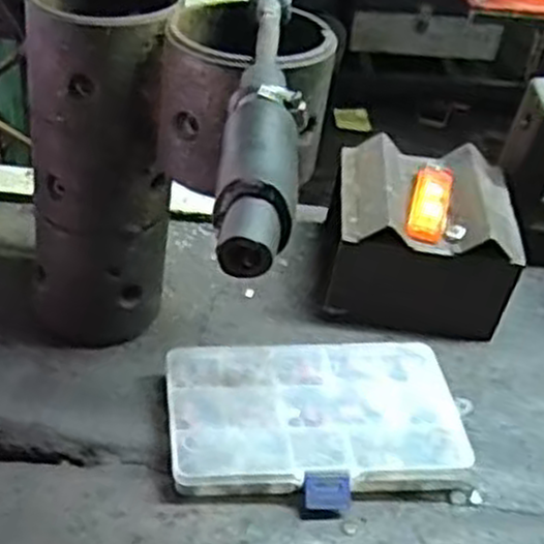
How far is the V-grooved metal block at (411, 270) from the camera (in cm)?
60.7
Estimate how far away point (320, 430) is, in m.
0.494
